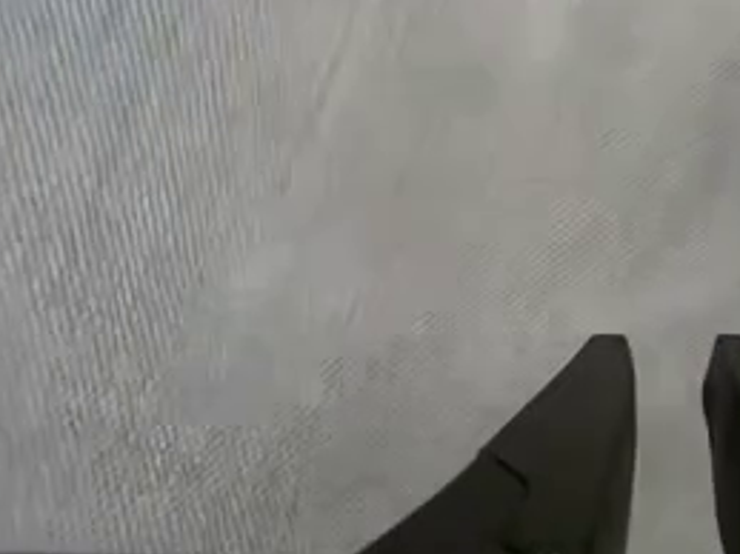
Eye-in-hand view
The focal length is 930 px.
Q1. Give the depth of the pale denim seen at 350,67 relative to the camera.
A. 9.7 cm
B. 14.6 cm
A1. B

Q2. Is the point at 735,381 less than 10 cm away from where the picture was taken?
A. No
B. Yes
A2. B

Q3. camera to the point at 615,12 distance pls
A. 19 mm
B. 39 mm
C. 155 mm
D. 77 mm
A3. C

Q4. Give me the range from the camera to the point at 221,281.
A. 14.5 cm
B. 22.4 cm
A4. A

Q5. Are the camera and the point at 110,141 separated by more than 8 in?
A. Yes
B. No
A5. B

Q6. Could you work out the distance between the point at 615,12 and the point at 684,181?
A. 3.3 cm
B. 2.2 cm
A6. A

